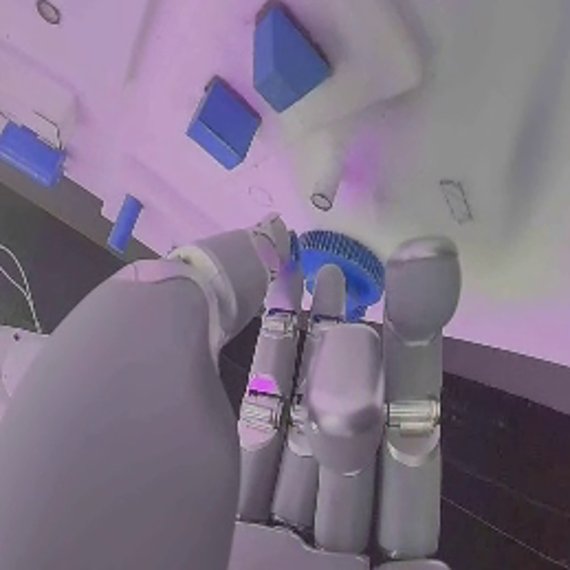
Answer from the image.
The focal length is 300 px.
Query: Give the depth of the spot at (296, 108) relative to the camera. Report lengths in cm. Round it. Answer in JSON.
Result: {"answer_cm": 10}
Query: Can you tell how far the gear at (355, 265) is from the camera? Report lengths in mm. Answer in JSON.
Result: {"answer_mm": 170}
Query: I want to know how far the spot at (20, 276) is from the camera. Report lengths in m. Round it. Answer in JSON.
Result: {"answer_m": 0.78}
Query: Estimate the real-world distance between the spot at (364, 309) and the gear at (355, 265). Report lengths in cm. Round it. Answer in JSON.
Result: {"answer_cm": 5}
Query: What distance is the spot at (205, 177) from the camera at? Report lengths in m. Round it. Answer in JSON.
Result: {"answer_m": 0.18}
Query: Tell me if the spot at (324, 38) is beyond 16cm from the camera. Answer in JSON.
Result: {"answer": false}
